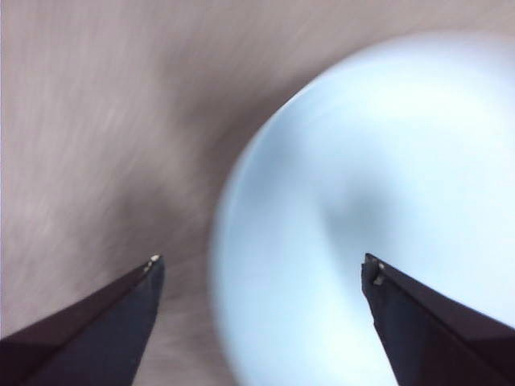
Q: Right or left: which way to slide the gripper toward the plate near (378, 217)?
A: Right.
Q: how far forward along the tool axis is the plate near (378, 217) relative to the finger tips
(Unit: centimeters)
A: Around 7.3 cm.
